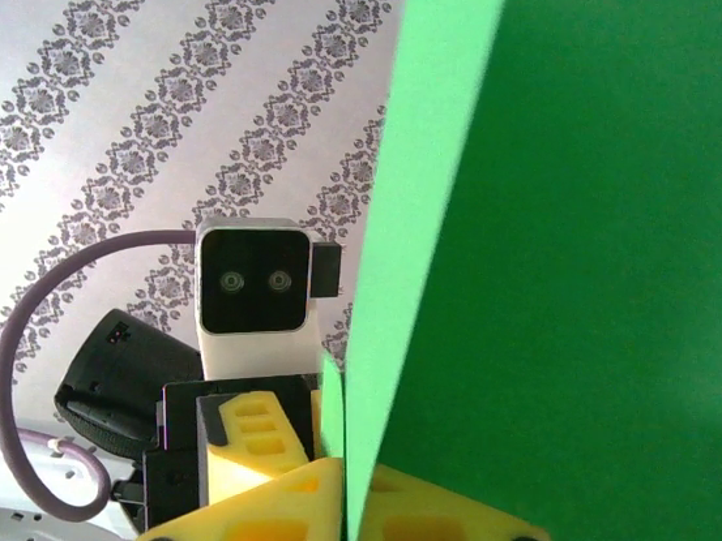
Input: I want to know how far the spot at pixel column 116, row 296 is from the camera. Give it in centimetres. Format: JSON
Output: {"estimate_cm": 65.0}
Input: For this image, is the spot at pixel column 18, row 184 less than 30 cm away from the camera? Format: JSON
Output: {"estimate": false}
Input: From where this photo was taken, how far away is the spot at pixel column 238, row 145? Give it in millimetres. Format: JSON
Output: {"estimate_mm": 720}
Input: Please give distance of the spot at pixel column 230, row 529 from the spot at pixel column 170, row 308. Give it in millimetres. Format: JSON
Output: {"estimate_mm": 660}
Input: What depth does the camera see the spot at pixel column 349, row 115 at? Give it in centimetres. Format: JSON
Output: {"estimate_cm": 75.8}
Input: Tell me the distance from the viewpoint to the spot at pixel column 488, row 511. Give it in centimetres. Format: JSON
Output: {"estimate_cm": 7.0}
